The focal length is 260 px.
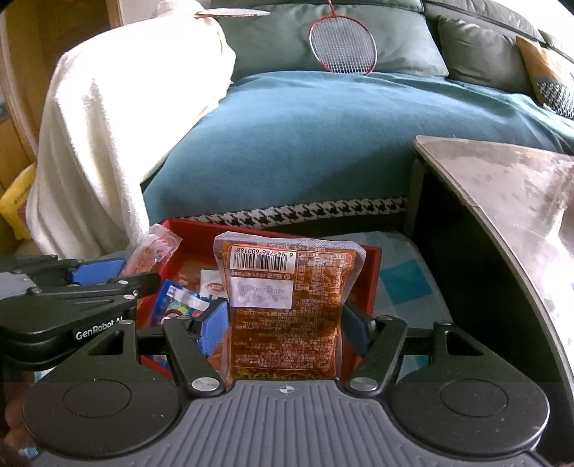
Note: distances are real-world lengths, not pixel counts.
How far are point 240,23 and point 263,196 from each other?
2.242 feet

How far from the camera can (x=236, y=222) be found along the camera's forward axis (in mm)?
329

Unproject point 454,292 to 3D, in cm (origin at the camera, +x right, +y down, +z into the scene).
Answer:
(19.0, 5.6, 25.3)

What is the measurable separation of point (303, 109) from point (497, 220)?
30.1 centimetres

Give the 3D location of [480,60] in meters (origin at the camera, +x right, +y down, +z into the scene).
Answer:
(0.745, -0.695, 0.631)

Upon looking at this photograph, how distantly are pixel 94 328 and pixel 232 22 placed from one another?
0.878m

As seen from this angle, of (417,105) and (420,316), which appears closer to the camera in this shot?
(420,316)

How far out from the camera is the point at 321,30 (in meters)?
0.614

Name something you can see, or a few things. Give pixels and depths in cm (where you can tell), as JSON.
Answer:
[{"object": "barcode", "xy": [263, 259], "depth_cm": 13.5}, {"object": "shiny table", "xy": [520, 200]}, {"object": "blue checked cloth", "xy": [401, 283], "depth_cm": 30.6}]

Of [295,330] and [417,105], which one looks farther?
[417,105]

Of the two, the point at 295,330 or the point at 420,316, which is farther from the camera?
the point at 420,316

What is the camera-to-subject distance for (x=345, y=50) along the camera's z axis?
0.627 m

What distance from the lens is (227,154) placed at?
310 millimetres

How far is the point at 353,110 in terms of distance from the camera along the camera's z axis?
1.094 ft

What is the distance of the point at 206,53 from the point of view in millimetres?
459

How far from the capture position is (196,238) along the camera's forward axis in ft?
1.153

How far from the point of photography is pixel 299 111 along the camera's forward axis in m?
0.351
